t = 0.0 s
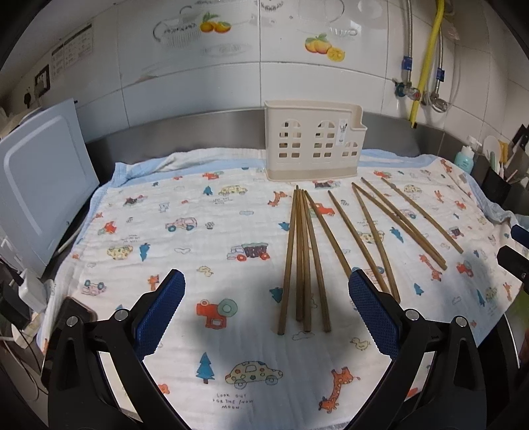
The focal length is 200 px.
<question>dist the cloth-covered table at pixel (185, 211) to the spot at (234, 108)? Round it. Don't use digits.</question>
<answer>twenty-six centimetres</answer>
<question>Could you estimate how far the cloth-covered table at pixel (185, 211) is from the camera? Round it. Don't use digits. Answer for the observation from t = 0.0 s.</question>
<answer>thirty-one centimetres</answer>
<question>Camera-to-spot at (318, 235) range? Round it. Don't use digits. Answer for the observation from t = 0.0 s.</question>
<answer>twenty-eight centimetres</answer>
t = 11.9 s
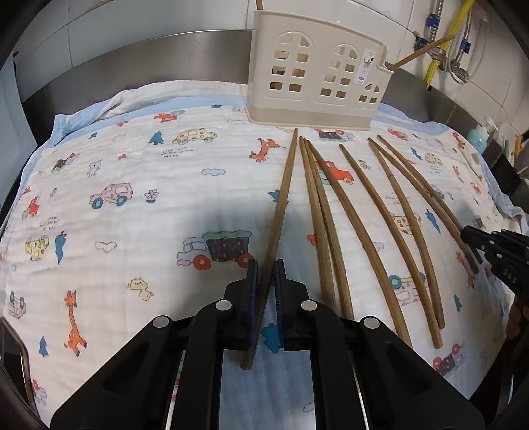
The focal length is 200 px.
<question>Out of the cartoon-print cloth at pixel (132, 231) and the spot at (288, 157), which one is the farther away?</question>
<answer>the spot at (288, 157)</answer>
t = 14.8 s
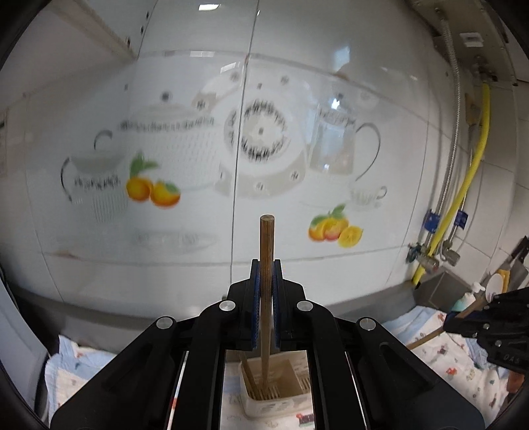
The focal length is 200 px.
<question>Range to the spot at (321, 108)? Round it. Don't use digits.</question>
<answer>twenty-one centimetres</answer>
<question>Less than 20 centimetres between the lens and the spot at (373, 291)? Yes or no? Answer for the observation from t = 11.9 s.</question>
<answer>yes</answer>
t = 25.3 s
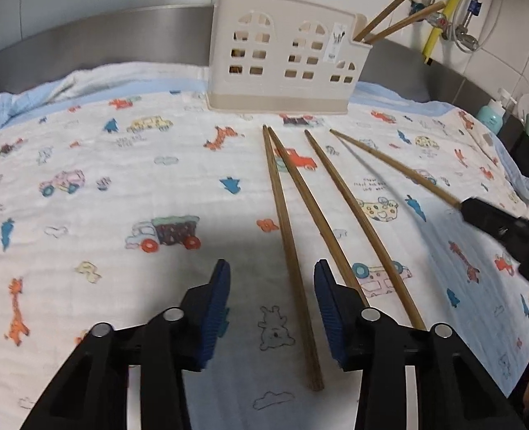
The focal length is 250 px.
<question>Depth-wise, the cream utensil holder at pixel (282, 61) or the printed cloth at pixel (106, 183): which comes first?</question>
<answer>the printed cloth</answer>
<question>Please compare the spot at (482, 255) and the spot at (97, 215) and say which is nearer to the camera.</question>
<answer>the spot at (97, 215)</answer>
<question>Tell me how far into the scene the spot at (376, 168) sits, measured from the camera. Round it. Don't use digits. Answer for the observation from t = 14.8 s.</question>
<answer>twenty-six centimetres</answer>
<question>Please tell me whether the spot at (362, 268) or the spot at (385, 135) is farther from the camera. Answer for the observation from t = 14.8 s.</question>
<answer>the spot at (362, 268)</answer>
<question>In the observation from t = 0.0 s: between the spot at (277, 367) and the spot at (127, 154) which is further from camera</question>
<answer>the spot at (127, 154)</answer>
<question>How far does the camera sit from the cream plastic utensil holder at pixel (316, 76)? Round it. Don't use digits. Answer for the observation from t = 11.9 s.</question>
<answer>nineteen centimetres</answer>
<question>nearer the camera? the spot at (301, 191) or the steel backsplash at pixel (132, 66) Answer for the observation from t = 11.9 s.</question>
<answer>the spot at (301, 191)</answer>
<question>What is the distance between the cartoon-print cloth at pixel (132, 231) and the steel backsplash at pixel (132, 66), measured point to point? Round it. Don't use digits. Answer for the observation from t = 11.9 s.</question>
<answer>twenty-eight centimetres</answer>
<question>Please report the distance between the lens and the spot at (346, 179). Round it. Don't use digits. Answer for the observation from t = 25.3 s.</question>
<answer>twenty-three centimetres</answer>
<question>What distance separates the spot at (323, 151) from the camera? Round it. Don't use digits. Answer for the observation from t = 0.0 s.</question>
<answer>thirty-five centimetres</answer>
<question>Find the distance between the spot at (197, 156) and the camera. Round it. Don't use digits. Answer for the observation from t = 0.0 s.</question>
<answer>forty-two centimetres</answer>
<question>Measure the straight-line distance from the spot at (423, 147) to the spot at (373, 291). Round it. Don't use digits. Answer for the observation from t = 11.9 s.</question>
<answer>thirty-three centimetres</answer>
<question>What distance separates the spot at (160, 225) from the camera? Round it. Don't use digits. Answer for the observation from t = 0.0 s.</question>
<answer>twenty-nine centimetres</answer>
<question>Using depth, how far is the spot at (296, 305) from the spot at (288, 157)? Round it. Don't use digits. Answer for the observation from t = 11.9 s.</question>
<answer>fifteen centimetres</answer>
